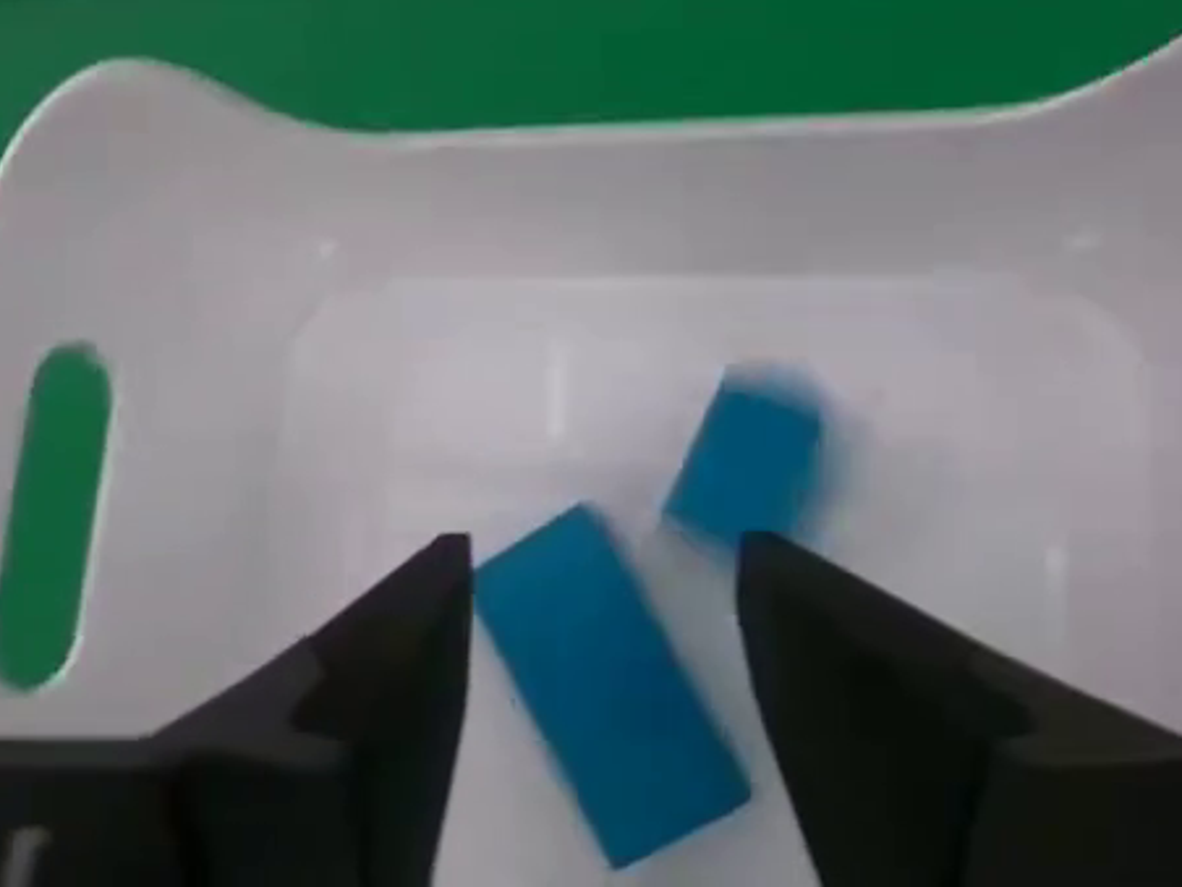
In this image, the depth of the white tray is roughly 0.148 m.
The physical width of the blue cube comes out to 0.022 m.
The blue bar seen at [607, 692] and the blue cube seen at [749, 456] sit about 0.049 m from each other.
The distance from the camera to the blue bar is 0.152 m.
Measured from the camera, the blue cube is 0.148 m away.
